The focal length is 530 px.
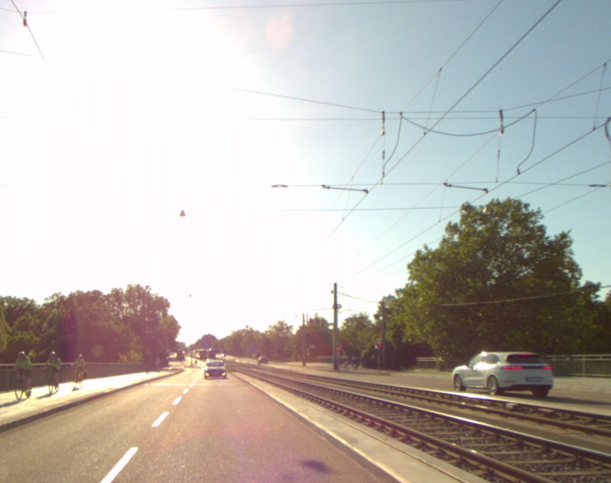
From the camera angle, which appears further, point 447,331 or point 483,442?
point 447,331

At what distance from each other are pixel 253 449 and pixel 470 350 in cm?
3904

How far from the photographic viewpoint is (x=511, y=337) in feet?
140

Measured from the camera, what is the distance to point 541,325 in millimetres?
42315

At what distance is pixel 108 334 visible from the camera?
72.1 meters

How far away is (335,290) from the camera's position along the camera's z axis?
6612cm

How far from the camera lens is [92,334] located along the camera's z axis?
233ft

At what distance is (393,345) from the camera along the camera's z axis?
232 ft

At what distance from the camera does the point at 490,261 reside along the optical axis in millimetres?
52024

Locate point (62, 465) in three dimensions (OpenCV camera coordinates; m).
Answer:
(-3.79, 3.43, 7.37)

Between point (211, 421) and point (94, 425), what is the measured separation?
2955 millimetres

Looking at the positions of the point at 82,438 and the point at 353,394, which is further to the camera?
the point at 353,394

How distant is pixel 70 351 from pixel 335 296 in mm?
35879

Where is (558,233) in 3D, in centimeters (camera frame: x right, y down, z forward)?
(2057, -7, 5040)

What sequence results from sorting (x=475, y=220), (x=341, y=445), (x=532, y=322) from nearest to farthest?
(x=341, y=445) → (x=532, y=322) → (x=475, y=220)

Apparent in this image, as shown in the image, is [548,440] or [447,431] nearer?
[548,440]

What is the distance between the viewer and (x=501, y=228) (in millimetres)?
48008

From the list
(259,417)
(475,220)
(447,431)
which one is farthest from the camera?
(475,220)

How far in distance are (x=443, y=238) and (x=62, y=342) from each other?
50.7 m

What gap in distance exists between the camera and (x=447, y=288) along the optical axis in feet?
155

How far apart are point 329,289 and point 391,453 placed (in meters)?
46.6

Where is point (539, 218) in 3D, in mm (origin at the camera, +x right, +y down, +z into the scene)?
(18422, -1272, 48913)

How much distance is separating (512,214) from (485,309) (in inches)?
327
